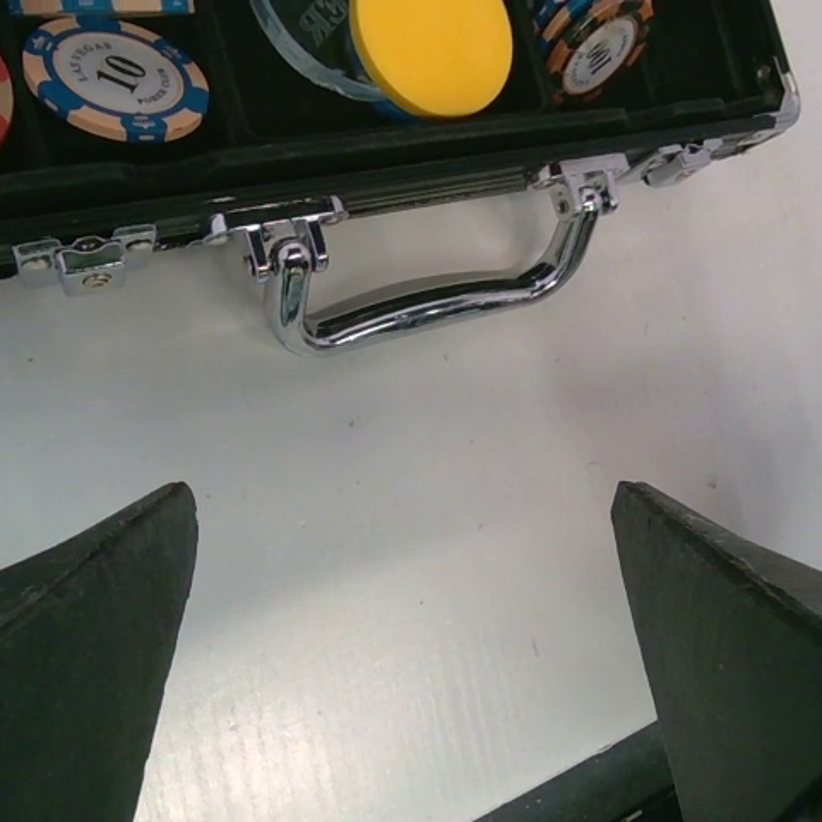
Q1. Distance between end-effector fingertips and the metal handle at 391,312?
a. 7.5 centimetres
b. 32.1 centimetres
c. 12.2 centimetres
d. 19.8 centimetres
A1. a

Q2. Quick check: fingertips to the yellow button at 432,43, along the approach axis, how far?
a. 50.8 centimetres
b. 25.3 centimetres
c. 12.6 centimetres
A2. c

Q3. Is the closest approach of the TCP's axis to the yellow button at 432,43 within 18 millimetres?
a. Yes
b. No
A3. b

